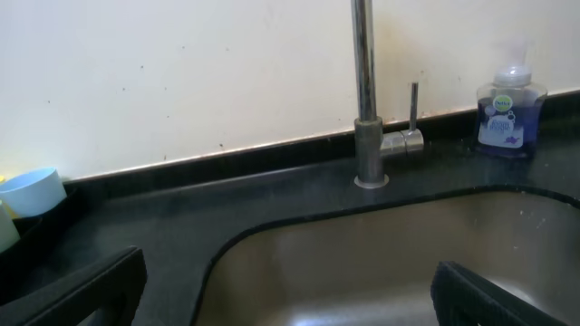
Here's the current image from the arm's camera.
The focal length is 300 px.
<question>If the gripper slid straight sideways into the faucet, which side of the faucet, as the camera sees it, would take the hit, left or right?</question>
<answer>left</answer>
<question>To get the soap bottle at (510, 98) centred in the shot as soon as possible, should the camera turn left or right?</question>
<answer>right</answer>
<question>Which of the gripper's sides, right or left, faces away from the faucet from the wrist camera's view?</question>
<answer>left</answer>
<question>Fill the blank with left or right so the sentence is correct for the camera view: 'The gripper is not to the ___ of the soap bottle at (510, 98).'</question>
<answer>right</answer>
